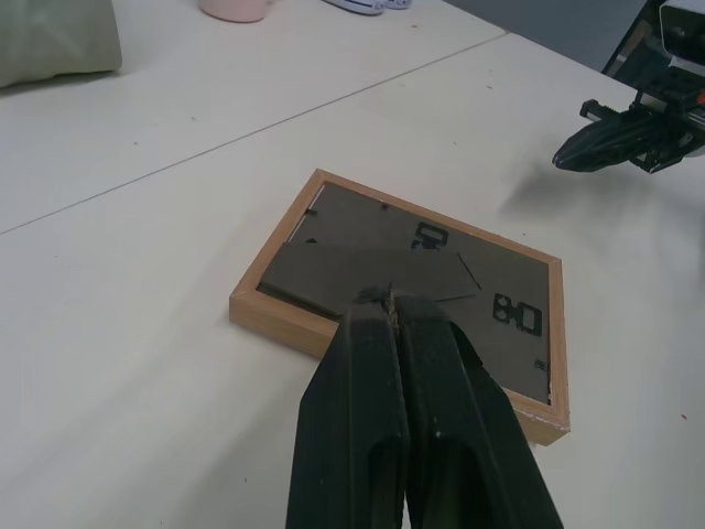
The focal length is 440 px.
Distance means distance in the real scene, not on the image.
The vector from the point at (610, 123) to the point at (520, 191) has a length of seven centimetres.
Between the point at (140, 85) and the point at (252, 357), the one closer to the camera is the point at (252, 357).
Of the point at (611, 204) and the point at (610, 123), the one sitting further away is the point at (611, 204).
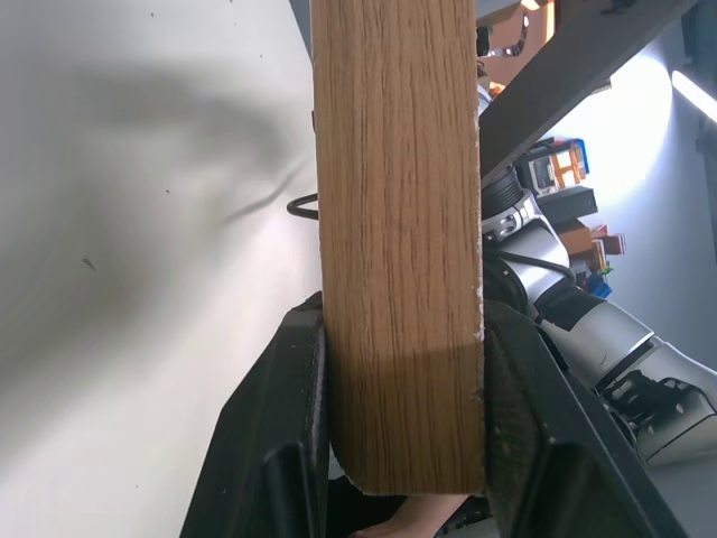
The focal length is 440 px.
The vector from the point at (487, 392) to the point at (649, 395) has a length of twenty-six centimetres.
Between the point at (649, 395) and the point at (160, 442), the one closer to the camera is the point at (160, 442).
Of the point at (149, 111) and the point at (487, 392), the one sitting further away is the point at (149, 111).
